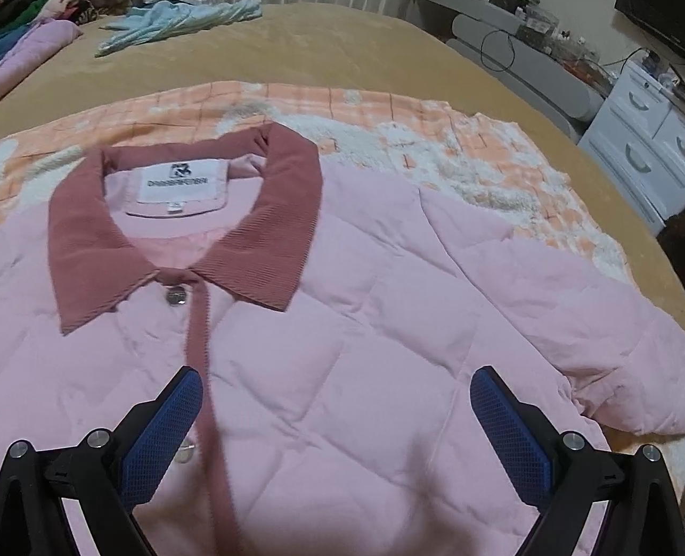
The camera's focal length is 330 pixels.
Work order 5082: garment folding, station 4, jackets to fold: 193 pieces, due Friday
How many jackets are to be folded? 193 pieces
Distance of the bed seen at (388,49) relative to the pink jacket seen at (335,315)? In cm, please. The distance of the pink jacket seen at (335,315) from the bed seen at (388,49) is about 77.2cm.
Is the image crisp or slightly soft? Slightly soft
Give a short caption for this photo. Gripper above a jacket on a bed
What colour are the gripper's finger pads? Dark blue
